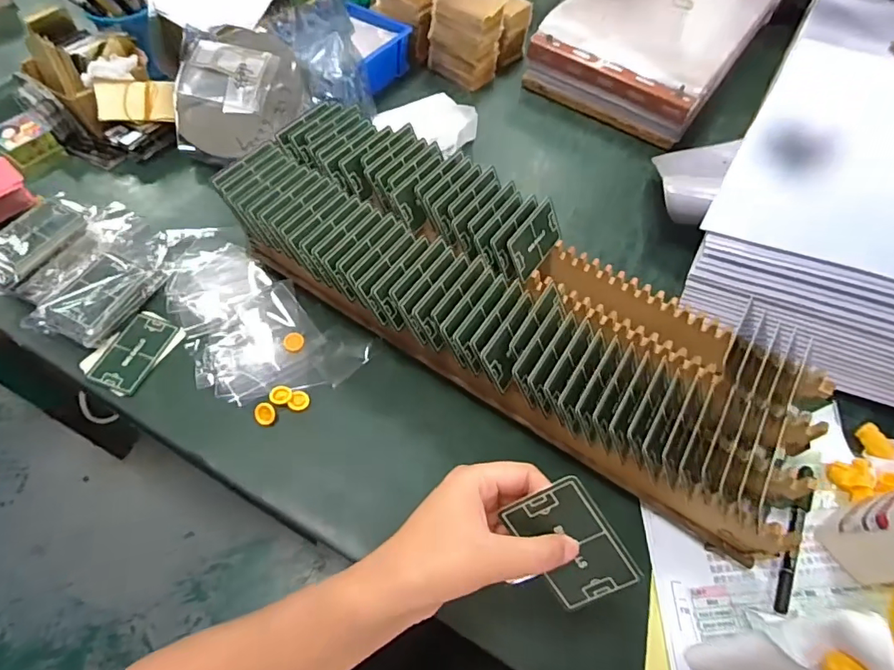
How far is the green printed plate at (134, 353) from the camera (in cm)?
50.3
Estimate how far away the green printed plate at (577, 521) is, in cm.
29.7
